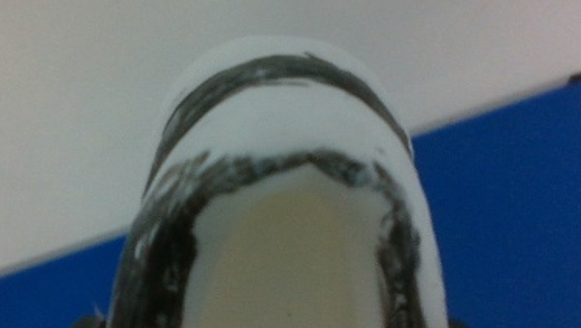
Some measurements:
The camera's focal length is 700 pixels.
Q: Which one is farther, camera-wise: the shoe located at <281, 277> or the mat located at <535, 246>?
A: mat
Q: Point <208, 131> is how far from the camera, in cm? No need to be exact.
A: 11
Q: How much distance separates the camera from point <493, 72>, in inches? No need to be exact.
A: 7
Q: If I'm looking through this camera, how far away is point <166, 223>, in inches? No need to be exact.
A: 4
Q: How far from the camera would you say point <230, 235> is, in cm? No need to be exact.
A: 10
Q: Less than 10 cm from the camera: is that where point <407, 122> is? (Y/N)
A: N
